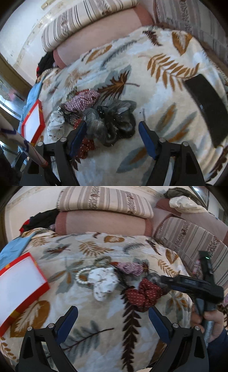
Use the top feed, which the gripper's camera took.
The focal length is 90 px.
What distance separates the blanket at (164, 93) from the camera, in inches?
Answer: 6.3 inches
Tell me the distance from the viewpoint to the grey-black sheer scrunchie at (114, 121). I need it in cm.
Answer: 13.0 centimeters
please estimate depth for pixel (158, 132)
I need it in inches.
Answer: 5.0 inches
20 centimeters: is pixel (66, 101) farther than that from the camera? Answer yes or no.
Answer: yes
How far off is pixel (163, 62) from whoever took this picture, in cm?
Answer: 20.3 centimeters
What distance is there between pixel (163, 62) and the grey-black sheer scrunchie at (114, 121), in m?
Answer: 0.210 meters
